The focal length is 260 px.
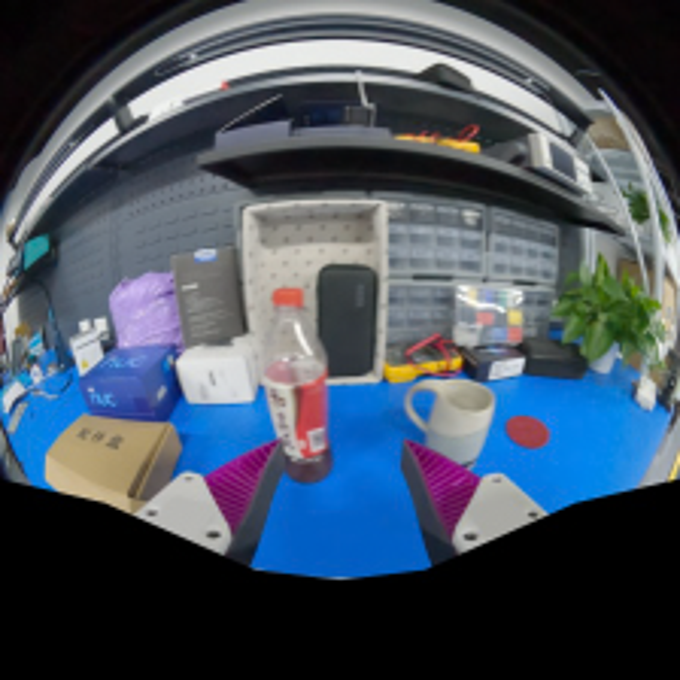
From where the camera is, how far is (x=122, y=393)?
319mm

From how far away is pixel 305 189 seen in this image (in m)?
0.609

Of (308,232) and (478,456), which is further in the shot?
(308,232)

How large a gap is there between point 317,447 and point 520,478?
0.278 m

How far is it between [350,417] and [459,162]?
1.599 ft

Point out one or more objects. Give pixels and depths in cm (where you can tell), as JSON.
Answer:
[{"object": "clear plastic bottle", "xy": [295, 390]}, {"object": "blue box", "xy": [132, 380], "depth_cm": 31.9}, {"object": "blue table", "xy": [350, 511], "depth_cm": 25.3}, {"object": "purple bag", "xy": [147, 311], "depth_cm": 45.4}, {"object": "potted plant", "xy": [617, 314]}, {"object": "pale mug", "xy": [456, 417], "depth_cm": 26.3}]

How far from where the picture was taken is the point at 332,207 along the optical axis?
0.420 m

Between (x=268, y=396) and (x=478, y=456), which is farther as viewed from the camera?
(x=478, y=456)

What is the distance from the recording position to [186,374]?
430mm

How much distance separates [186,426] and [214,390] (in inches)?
3.53

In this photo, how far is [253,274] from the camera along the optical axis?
17.84 inches

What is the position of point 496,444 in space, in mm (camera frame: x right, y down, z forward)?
(235, 161, 328)

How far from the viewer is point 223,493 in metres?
0.085

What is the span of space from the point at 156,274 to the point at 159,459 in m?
0.410

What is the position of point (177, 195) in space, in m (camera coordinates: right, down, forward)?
(-0.478, -0.416, 0.574)

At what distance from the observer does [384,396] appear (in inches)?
18.82

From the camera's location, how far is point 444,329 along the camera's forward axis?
59.6 cm

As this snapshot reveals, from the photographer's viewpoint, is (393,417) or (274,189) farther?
(274,189)
